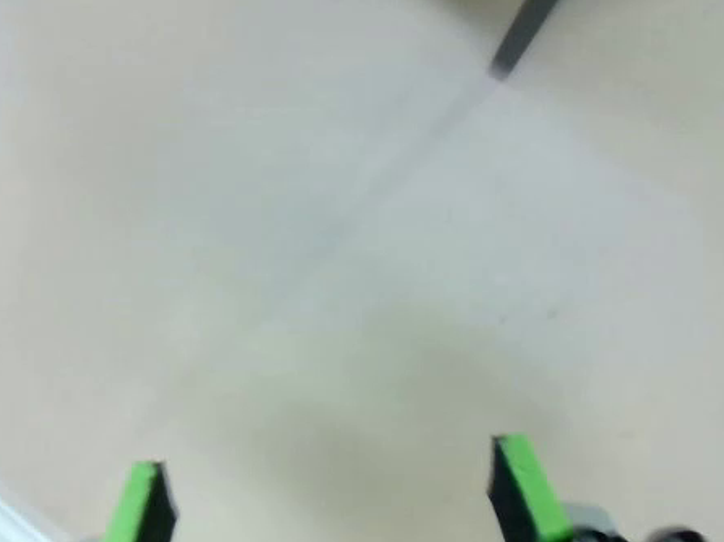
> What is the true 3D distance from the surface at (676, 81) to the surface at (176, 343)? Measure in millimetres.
Approximately 317 millimeters.
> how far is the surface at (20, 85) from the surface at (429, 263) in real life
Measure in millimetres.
Approximately 267 millimeters.
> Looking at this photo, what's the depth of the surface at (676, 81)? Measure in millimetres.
Approximately 289 millimeters.
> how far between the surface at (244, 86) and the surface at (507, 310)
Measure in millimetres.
Approximately 182 millimeters.
